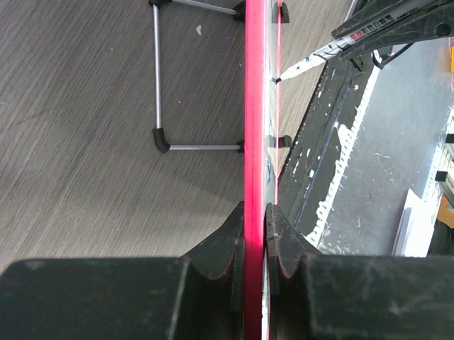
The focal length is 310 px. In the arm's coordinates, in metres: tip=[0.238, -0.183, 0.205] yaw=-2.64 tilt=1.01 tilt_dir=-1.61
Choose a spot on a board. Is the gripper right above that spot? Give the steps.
Board: at (255, 91)
Going straight down, the gripper lands at: (132, 180)
Offset right in the image ≈ -0.033 m, ignoring height (the point only appears right of the landing spot because of the viewpoint)
Offset up in the image ≈ 0.046 m
Image right, in the arm's axes = (cos(yaw), sin(yaw)) = (cos(-2.64), sin(-2.64)) = (-0.877, -0.481)
Image up, in the arm's axes = (-sin(yaw), cos(yaw)) = (0.481, -0.877)
Move = offset right · image right + offset up · image up = -0.033 · (-0.877, -0.481) + 0.046 · (0.481, -0.877) = (0.051, -0.024) m
New position = tip + move = (0.238, -0.183) + (0.051, -0.024) = (0.289, -0.207) m
Length of the move = √(0.051² + (-0.024)²) = 0.056 m
Lined up (within 0.02 m)? 0.056 ≥ 0.02, so no
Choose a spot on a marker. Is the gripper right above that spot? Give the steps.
Marker: at (343, 42)
Going straight down, the gripper lands at: (132, 180)
Offset right in the image ≈ 0.101 m
Offset up in the image ≈ 0.108 m
Image right, in the arm's axes = (cos(yaw), sin(yaw)) = (cos(-2.64), sin(-2.64)) = (-0.877, -0.481)
Image up, in the arm's axes = (-sin(yaw), cos(yaw)) = (0.481, -0.877)
Move = offset right · image right + offset up · image up = 0.101 · (-0.877, -0.481) + 0.108 · (0.481, -0.877) = (-0.037, -0.143) m
New position = tip + move = (0.238, -0.183) + (-0.037, -0.143) = (0.201, -0.326) m
Length of the move = √((-0.037)² + (-0.143)²) = 0.148 m
Lined up (within 0.02 m)? 0.148 ≥ 0.02, so no
